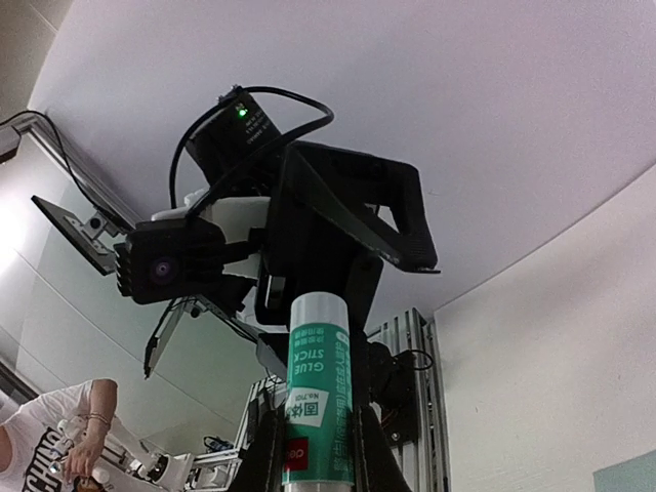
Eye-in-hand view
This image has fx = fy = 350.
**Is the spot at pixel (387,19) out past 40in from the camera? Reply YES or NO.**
NO

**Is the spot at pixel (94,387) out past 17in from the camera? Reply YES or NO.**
YES

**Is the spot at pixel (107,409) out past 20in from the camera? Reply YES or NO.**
YES

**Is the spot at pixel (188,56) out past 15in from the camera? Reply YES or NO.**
YES

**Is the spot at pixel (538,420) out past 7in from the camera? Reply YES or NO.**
YES

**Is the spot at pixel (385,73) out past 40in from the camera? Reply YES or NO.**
NO

